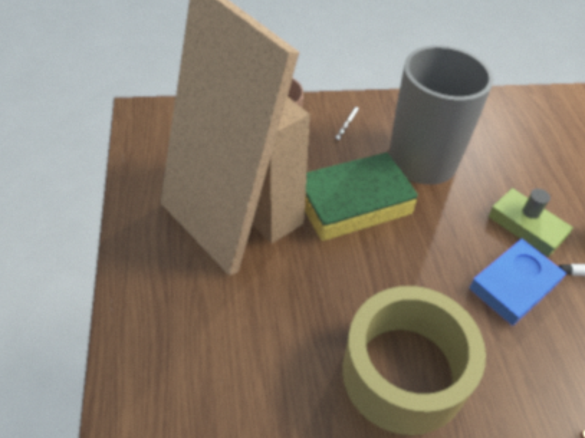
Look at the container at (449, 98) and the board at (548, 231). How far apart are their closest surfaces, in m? 0.056 m
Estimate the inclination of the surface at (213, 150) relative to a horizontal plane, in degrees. 72 deg
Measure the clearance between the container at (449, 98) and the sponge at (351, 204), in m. 0.010 m
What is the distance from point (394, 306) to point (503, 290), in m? 0.111 m
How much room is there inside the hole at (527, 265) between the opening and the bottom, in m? 0.004 m
